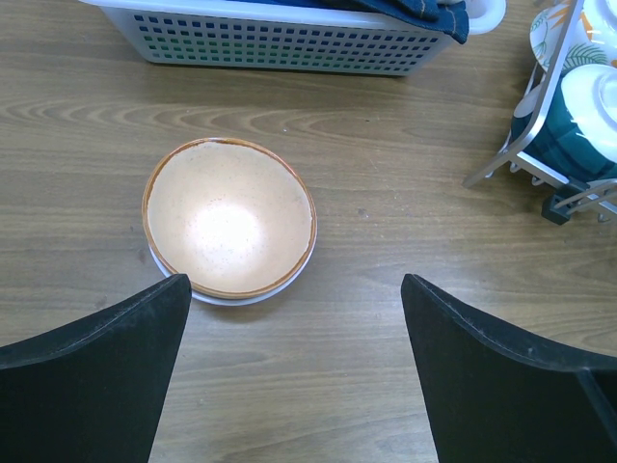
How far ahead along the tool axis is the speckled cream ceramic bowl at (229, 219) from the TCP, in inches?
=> 5 in
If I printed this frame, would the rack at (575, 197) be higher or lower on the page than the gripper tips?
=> higher
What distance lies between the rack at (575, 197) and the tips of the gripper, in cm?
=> 26 cm
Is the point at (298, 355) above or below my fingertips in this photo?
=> below
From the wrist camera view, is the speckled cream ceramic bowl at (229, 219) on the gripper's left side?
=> yes
